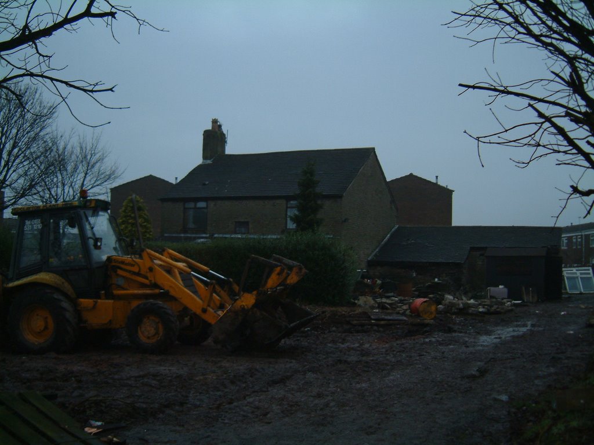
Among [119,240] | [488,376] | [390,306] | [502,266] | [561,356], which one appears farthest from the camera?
[502,266]

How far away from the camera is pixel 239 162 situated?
39375mm

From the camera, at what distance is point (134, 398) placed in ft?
23.6

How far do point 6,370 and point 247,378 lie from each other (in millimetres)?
3465

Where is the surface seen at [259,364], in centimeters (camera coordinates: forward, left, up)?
(962, 60, -226)

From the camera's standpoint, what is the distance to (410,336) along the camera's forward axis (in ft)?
47.0

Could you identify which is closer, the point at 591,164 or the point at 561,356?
the point at 591,164

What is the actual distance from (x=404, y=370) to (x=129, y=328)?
4671 millimetres

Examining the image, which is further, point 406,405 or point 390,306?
point 390,306

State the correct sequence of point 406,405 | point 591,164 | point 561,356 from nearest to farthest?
point 591,164 < point 406,405 < point 561,356

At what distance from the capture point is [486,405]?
22.4ft

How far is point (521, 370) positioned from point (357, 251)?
24936 millimetres

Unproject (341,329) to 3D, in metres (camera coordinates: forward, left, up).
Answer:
(15.30, -1.14, -2.71)

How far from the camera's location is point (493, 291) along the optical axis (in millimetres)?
29125

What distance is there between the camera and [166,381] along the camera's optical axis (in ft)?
26.7

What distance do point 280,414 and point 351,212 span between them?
88.8 ft

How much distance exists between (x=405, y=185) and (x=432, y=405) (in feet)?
143

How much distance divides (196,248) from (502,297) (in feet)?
48.7

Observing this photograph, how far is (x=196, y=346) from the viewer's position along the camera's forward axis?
38.3ft

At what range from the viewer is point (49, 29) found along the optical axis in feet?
15.8

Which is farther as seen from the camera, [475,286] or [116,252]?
[475,286]

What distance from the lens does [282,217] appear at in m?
34.0

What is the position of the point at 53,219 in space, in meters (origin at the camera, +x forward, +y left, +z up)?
(11.09, 4.47, 0.05)
